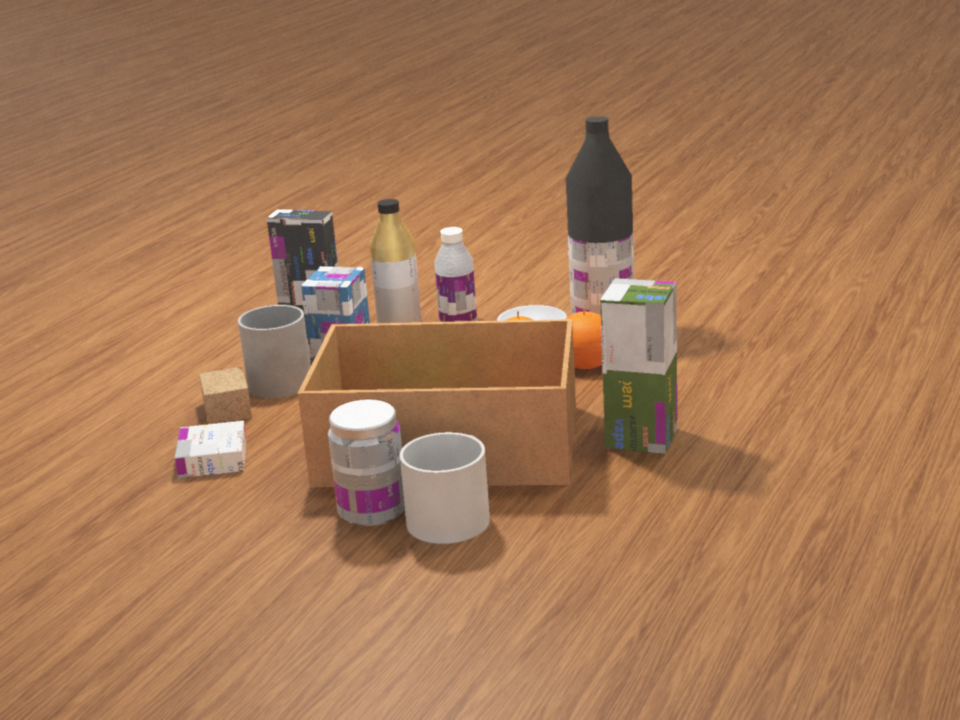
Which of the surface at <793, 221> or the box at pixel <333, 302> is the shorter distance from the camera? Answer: The box at pixel <333, 302>
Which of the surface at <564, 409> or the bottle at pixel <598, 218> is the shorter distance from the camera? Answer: The surface at <564, 409>
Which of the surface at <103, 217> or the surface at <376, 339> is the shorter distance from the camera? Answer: The surface at <376, 339>
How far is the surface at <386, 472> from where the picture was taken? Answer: Around 152 centimeters
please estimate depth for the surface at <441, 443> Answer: Around 155 centimeters
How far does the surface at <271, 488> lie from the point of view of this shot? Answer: Around 164 centimeters
